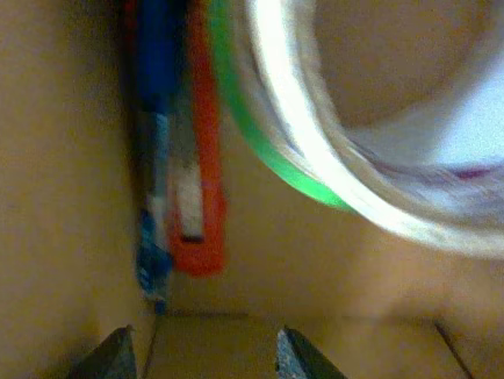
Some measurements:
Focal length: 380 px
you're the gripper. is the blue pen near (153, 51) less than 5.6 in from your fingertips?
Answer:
Yep
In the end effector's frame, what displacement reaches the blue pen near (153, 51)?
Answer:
Left: 0.6 in; up: 2.6 in; forward: 1.8 in
